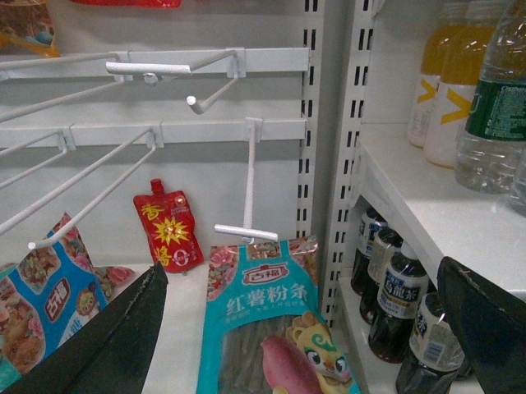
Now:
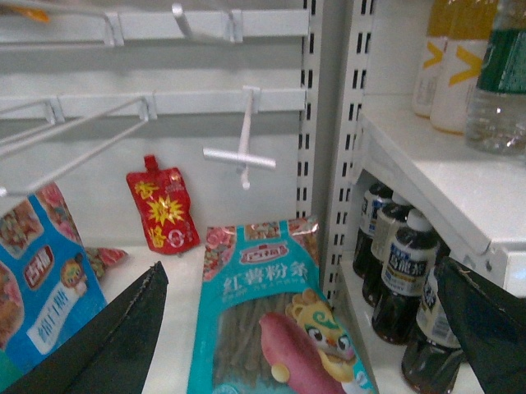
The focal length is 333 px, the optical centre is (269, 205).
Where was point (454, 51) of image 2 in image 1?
[445, 92]
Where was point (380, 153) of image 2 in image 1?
[376, 185]
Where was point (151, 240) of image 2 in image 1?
[157, 258]
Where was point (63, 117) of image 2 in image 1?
[75, 146]
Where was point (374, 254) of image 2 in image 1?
[370, 276]
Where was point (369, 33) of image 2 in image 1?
[366, 66]
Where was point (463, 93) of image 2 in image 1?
[454, 132]
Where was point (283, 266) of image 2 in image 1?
[284, 288]
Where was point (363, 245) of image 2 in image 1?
[361, 264]
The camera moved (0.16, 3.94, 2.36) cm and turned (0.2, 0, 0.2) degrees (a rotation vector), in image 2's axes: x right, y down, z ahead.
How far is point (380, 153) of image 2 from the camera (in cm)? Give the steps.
Match in image 1: (376, 185)
Lens distortion: small
Corrected for the turn = (376, 185) rotated by (-0.2, 0, -0.2) degrees = (376, 186)
Parallax in y = 186 - 153 = 33 px
Pixels from centre = 186 - 205 = -19 px
Depth = (focal length * move down - pixels from centre * move ahead) / parallax = (333 * 3.94 - (-19) * 2.36) / 33 = (1312.02 - (-44.84)) / 33 = 1356.86 / 33 = 41.1 cm
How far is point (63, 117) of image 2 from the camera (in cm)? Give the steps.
Match in image 1: (75, 146)
Lens distortion: small
Corrected for the turn = (75, 146) rotated by (-0.2, 0, -0.2) degrees = (75, 148)
Parallax in y = 148 - 117 = 31 px
Pixels from centre = 148 - 205 = -57 px
Depth = (focal length * move down - pixels from centre * move ahead) / parallax = (333 * 3.94 - (-57) * 2.36) / 31 = (1312.02 - (-134.52)) / 31 = 1446.54 / 31 = 46.7 cm
